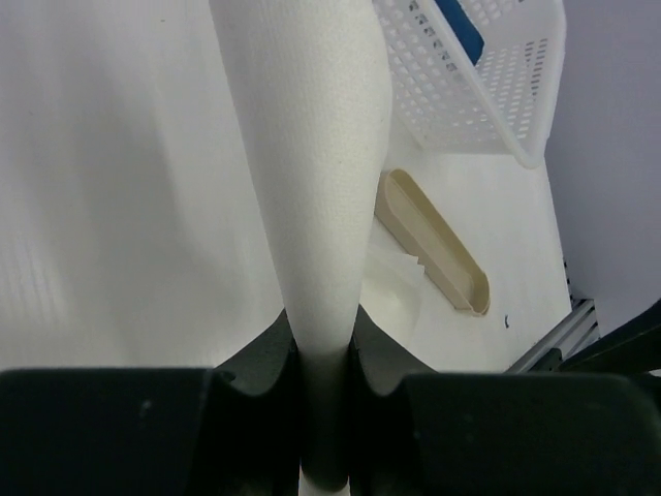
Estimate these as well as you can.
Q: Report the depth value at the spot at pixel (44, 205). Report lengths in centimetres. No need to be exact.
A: 20
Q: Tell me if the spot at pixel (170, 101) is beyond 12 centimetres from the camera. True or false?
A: True.
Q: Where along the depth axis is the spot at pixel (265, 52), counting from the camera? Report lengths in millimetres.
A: 71
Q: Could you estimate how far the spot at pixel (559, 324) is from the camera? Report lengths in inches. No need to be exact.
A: 25
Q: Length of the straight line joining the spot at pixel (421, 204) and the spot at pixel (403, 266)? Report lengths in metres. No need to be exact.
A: 0.06
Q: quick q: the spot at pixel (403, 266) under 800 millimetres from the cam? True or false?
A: True.
